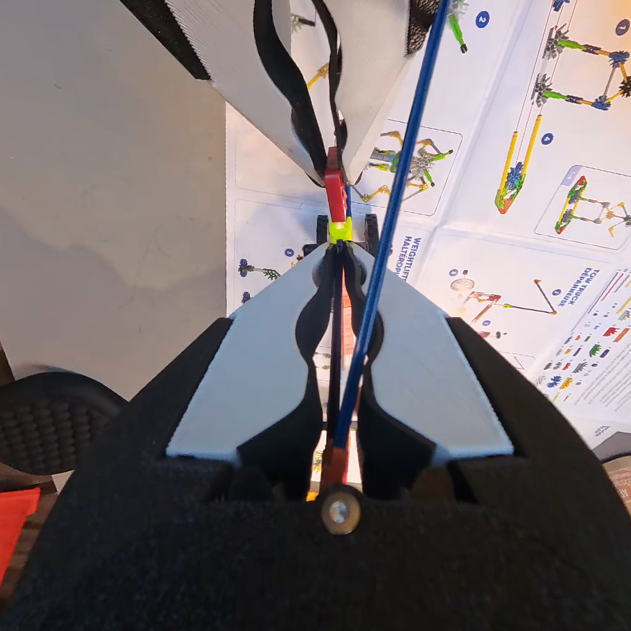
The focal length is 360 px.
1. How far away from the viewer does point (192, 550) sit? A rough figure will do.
roughly 5 cm
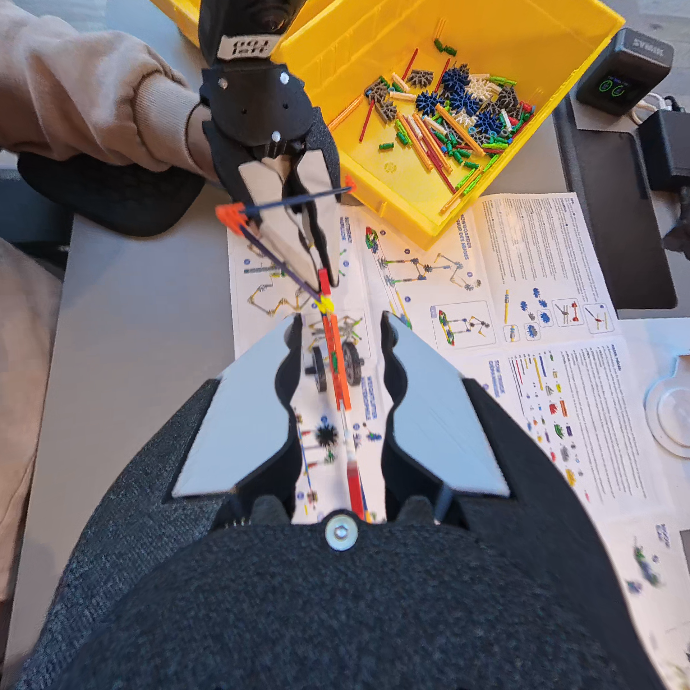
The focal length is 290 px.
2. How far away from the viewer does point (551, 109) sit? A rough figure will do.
roughly 26 cm
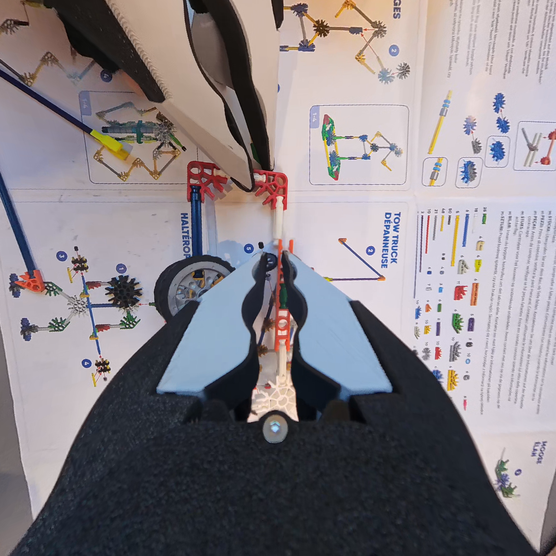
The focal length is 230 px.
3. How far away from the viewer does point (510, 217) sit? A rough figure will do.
roughly 17 cm
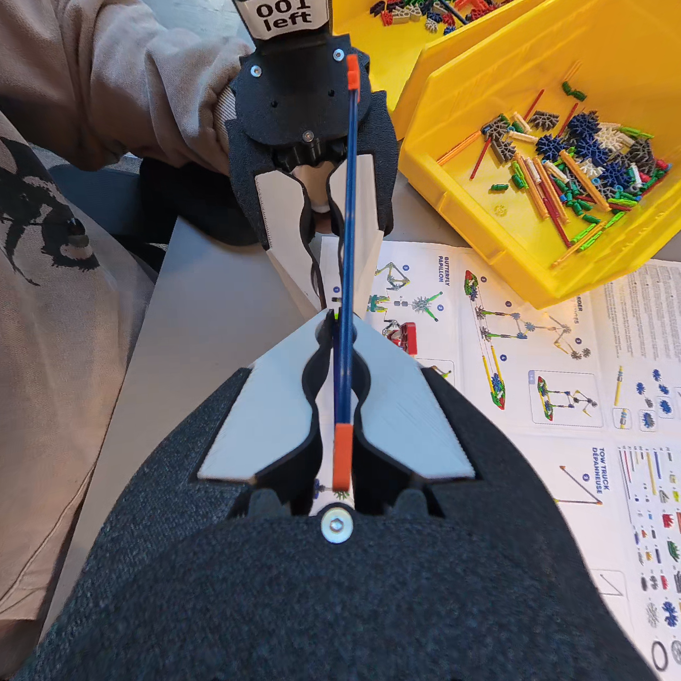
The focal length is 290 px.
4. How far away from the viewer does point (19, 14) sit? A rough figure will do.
roughly 21 cm
